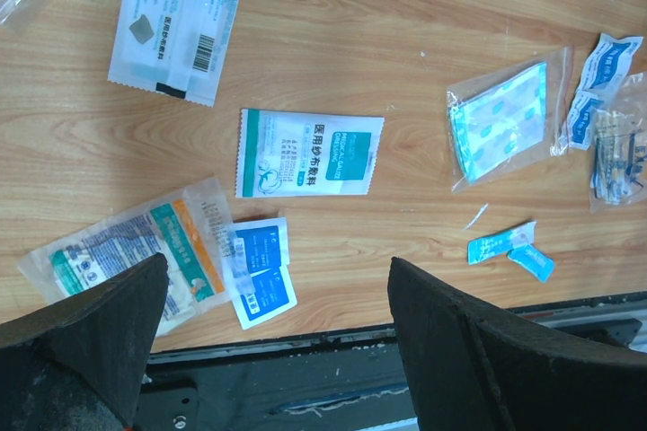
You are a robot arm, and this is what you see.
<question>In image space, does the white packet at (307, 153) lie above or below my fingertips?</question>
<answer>above</answer>
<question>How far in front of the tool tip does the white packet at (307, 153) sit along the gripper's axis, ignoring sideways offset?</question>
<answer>4.9 inches</answer>
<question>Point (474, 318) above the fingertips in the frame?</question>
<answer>no</answer>
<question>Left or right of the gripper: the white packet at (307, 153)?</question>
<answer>right</answer>
